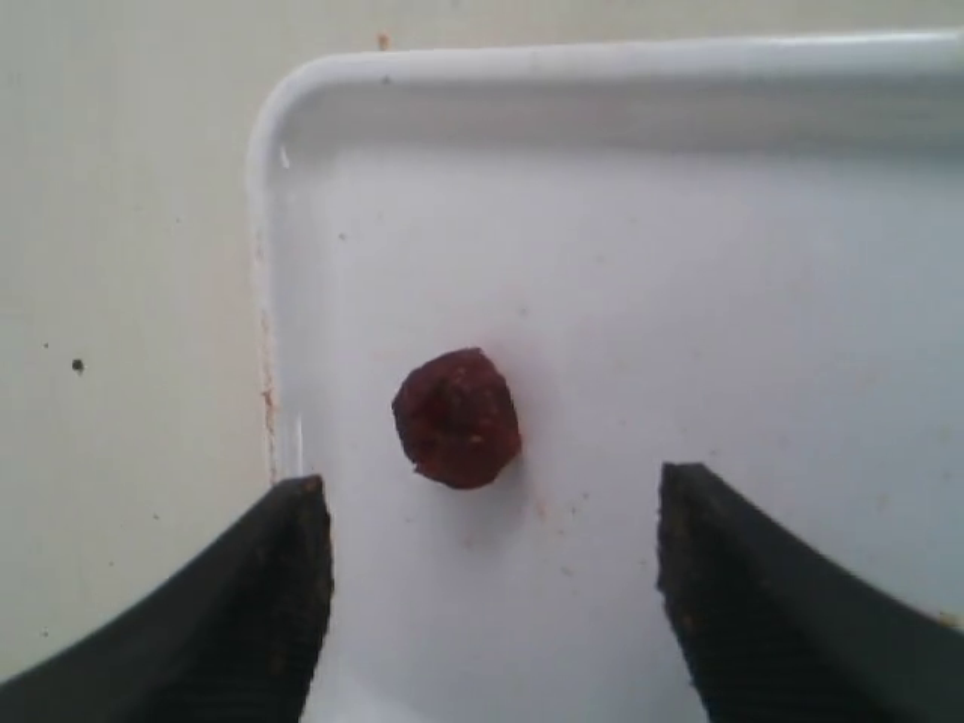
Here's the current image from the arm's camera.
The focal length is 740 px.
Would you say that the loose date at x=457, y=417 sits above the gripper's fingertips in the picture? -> Yep.
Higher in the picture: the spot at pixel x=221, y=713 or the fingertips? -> The fingertips.
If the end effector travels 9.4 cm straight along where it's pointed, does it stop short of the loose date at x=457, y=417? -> Nope.
